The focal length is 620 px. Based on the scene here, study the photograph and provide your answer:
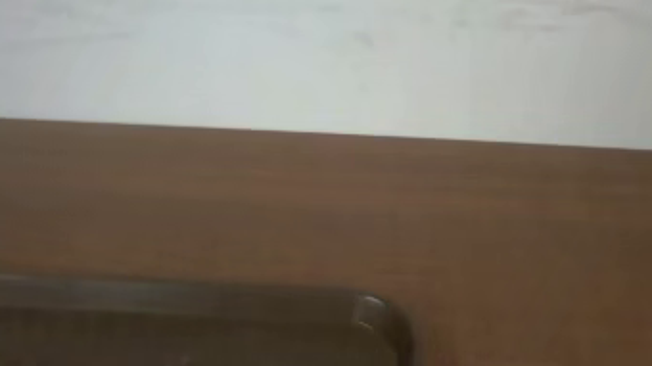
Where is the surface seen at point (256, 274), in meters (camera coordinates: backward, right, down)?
(-0.429, -0.047, 0.063)

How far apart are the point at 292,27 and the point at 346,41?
5.3cm

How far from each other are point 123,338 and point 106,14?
0.376 m

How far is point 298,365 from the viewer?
34.6cm

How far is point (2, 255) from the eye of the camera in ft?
1.506

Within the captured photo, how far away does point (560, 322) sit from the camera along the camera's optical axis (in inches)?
14.63

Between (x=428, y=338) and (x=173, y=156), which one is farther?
(x=173, y=156)

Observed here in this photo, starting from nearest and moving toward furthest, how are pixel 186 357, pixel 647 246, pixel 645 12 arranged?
pixel 186 357, pixel 647 246, pixel 645 12

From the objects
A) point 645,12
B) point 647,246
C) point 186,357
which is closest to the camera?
point 186,357

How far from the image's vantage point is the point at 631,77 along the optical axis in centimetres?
56.9

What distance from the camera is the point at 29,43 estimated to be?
25.87 inches

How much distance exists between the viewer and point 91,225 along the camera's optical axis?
0.495m

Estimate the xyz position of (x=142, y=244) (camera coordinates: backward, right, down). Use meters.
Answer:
(-0.470, -0.134, 0.046)

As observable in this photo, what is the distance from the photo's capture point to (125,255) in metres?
0.454

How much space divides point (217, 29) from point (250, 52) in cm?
3.7

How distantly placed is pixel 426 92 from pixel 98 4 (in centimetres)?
33.1

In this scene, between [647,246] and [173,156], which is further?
[173,156]

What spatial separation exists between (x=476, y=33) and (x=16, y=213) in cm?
42.7

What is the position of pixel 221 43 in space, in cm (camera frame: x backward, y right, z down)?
(-62.3, -10.1, -13.7)

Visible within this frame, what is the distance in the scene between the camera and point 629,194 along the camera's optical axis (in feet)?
1.695

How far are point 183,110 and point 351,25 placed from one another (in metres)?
0.200

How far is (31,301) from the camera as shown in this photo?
406 mm

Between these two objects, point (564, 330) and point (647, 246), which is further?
point (647, 246)
